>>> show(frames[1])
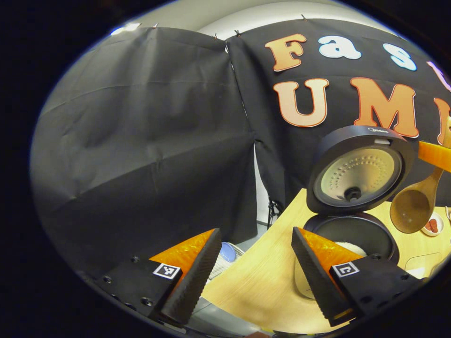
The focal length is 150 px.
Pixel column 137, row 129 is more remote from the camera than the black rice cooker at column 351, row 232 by 21.4 centimetres.
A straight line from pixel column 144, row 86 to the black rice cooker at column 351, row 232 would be 93.5 centimetres long.
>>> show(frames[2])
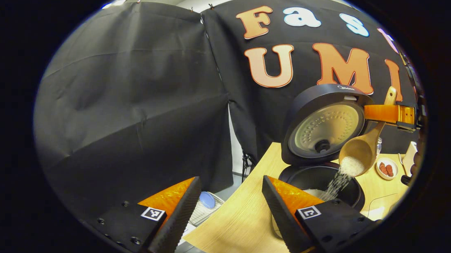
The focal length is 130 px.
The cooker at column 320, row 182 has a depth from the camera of 30.3 centimetres.
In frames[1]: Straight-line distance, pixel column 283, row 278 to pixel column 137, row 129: 73.9 centimetres.
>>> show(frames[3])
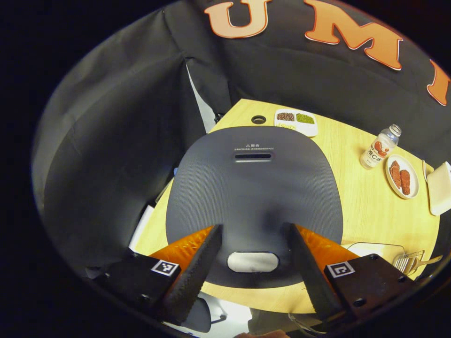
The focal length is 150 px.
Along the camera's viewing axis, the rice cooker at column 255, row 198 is 16.6 centimetres out.
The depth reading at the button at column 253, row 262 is 13.0 centimetres.
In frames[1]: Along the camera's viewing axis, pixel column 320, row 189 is 27.6 centimetres out.
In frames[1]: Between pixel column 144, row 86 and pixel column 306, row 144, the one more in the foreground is pixel column 144, row 86.
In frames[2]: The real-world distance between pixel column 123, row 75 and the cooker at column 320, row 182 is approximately 86.0 centimetres.
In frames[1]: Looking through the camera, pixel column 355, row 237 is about 25.8 centimetres away.
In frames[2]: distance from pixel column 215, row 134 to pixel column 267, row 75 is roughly 60.4 centimetres
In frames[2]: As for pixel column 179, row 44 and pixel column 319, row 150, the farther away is pixel column 179, row 44.
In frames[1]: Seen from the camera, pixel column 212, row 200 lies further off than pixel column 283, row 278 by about 53.1 centimetres.
